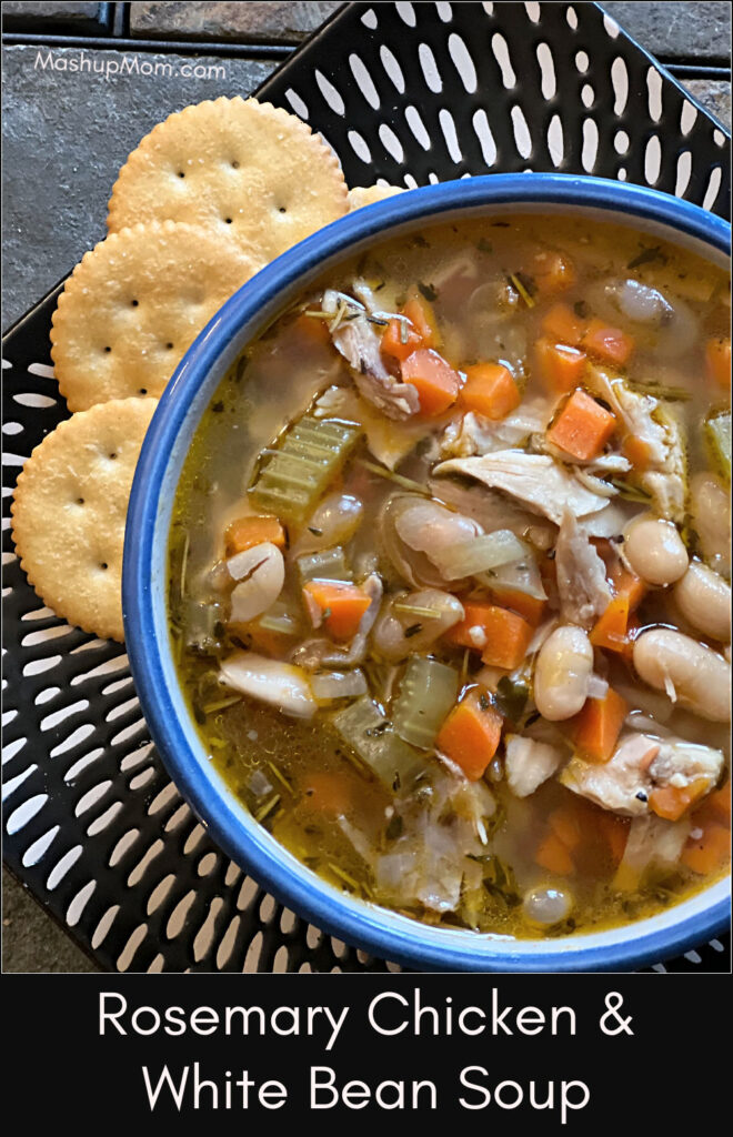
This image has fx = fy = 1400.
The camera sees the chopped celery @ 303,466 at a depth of 10.0 inches.
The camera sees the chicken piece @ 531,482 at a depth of 10.1 inches.
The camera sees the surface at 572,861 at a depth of 10.2 inches.
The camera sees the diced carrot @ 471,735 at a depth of 10.0 inches.
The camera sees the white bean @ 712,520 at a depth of 10.1 inches.
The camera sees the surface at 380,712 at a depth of 10.1 inches.
